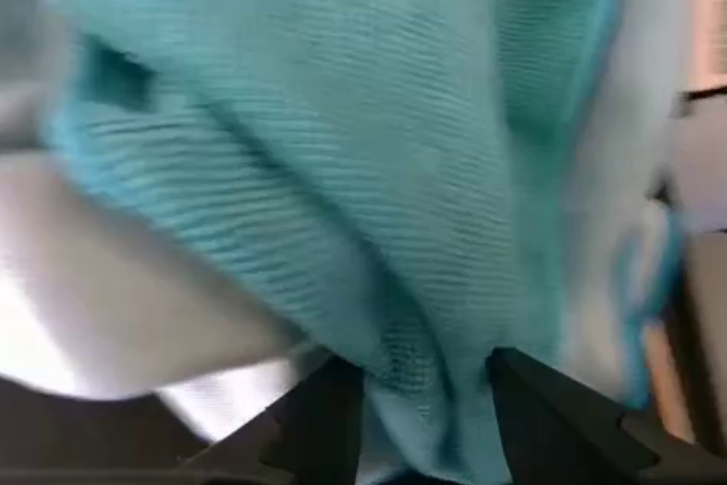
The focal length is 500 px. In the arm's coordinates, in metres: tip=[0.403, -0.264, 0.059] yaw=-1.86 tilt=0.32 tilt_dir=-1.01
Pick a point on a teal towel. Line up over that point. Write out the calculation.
Teal towel: at (417, 382)
Going straight down, the gripper lands at: (430, 367)
Error right in the picture ≈ -0.005 m
Error up in the picture ≈ -0.002 m
Picture right, in the arm's axes = (cos(yaw), sin(yaw)) = (cos(-1.86), sin(-1.86)) = (-0.285, -0.958)
Picture up, in the arm's axes = (-sin(yaw), cos(yaw)) = (0.958, -0.285)
Move = error right × picture right + error up × picture up = -0.005 × (-0.285, -0.958) + (-0.002) × (0.958, -0.285) = (0.000, 0.005) m
Goal = tip + move = (0.403, -0.264) + (0.000, 0.005) = (0.403, -0.259) m
Distance to move = √(0.000² + 0.005²) = 0.005 m
Lined up before moving (within 0.02 m)? 0.005 < 0.02, so yes
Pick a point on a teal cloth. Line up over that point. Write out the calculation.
Teal cloth: at (348, 200)
Going straight down, the gripper lands at: (430, 367)
Error right in the picture ≈ -0.020 m
Error up in the picture ≈ 0.035 m
Picture right, in the arm's axes = (cos(yaw), sin(yaw)) = (cos(-1.86), sin(-1.86)) = (-0.285, -0.958)
Picture up, in the arm's axes = (-sin(yaw), cos(yaw)) = (0.958, -0.285)
Move = error right × picture right + error up × picture up = -0.020 × (-0.285, -0.958) + 0.035 × (0.958, -0.285) = (0.039, 0.009) m
Goal = tip + move = (0.403, -0.264) + (0.039, 0.009) = (0.442, -0.255) m
Distance to move = √(0.039² + 0.009²) = 0.040 m
Lined up before moving (within 0.02 m)? 0.040 ≥ 0.02, so no
